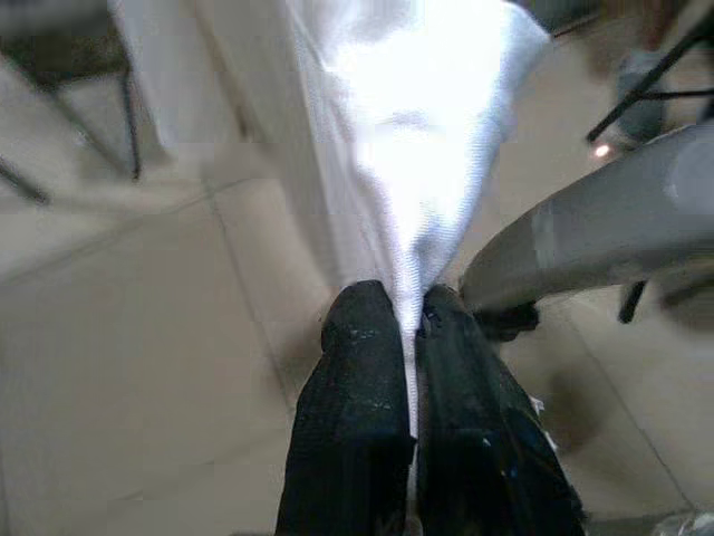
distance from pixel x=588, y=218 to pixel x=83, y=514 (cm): 99.9
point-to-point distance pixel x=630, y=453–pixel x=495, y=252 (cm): 63.9
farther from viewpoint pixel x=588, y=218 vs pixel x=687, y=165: pixel x=588, y=218
